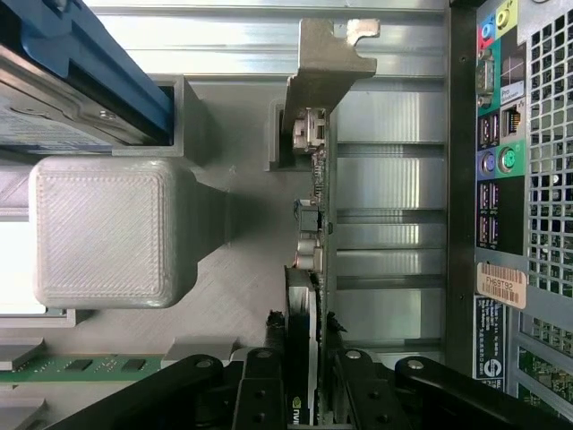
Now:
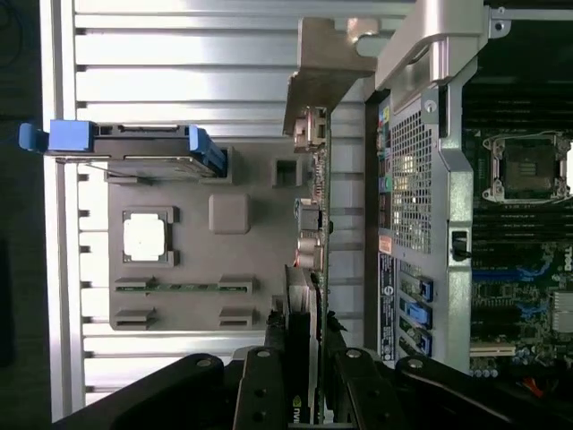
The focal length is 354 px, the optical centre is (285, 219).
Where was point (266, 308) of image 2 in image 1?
hidden
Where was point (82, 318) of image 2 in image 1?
out of view
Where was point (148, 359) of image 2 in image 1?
out of view
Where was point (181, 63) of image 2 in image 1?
out of view
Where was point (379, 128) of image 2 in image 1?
[481, 52]
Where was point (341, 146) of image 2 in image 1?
[396, 95]
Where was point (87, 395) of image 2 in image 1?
out of view
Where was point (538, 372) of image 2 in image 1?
out of view
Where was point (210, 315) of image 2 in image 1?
hidden
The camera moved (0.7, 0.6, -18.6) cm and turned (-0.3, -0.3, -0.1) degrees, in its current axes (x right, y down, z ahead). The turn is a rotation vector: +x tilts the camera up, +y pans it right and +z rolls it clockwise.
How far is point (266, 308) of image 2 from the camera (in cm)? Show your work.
Match in image 1: hidden, so can't triangulate
Depth ≈ 39.3 cm
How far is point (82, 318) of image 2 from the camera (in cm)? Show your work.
Match in image 1: out of view, so can't triangulate
Depth ≈ 39.6 cm
